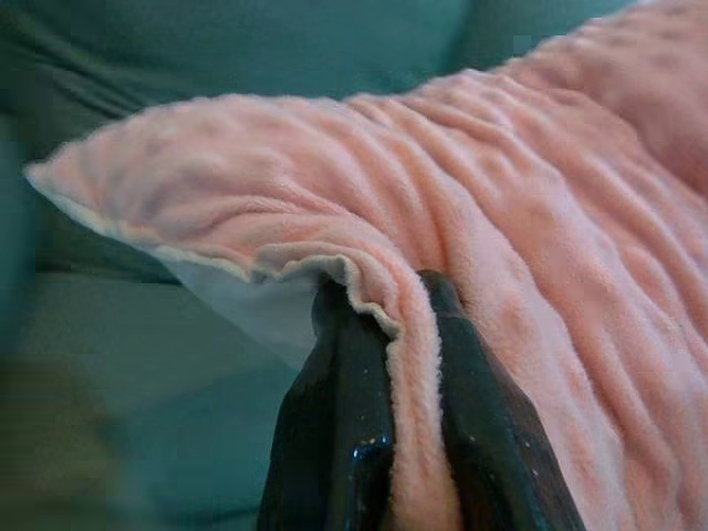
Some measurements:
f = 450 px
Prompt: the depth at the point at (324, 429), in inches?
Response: It's roughly 2.3in from the lens.

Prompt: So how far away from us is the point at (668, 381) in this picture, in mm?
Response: It's 110mm away.

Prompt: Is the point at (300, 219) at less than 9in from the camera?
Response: yes

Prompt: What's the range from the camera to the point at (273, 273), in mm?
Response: It's 97mm away.

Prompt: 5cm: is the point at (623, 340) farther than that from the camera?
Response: yes

